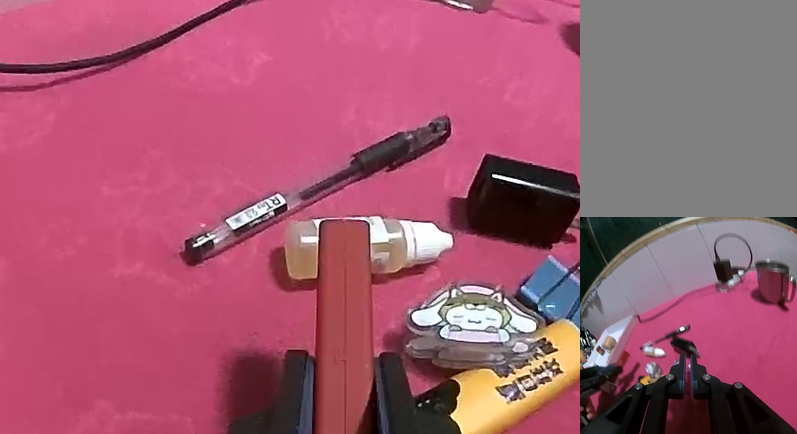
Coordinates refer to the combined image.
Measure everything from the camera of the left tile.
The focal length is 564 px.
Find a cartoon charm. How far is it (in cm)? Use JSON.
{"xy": [470, 325], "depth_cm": 17.4}
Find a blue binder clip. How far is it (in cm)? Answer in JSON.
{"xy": [568, 294], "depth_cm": 19.9}
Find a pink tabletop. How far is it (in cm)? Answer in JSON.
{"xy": [127, 152], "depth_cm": 22.5}
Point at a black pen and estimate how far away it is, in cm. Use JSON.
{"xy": [319, 190], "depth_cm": 22.5}
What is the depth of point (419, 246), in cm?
20.1
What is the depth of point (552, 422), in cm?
17.7
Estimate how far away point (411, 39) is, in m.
0.335
